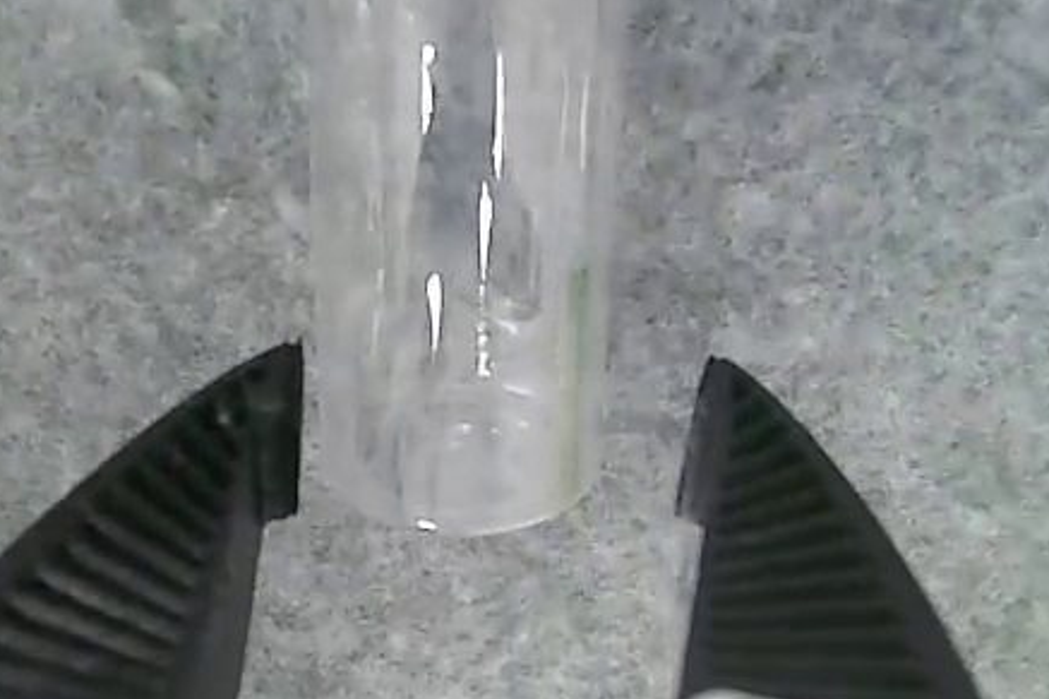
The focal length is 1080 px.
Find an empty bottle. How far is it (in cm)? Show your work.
Location: (469, 162)
Edge pixels: (310, 86), (622, 86)
Size in pixels = 622 − 310 = 312 px
Physical size ≈ 4.8 cm
Depth = focal length × physical size ÷ size in pixels = 1080 × 4.8 ÷ 312 = 16.6 cm
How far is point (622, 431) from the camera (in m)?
0.189
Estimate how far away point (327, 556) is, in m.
0.197
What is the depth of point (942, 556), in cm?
20.1
